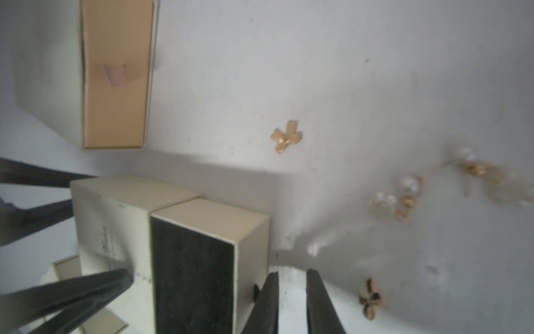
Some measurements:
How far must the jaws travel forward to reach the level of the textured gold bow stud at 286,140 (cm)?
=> 3.1 cm
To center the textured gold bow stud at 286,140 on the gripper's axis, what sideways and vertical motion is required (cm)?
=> right 0.1 cm and up 5.8 cm
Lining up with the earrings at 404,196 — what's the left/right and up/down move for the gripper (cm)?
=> right 5.0 cm and up 4.4 cm
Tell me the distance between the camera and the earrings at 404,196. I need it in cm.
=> 7.9 cm
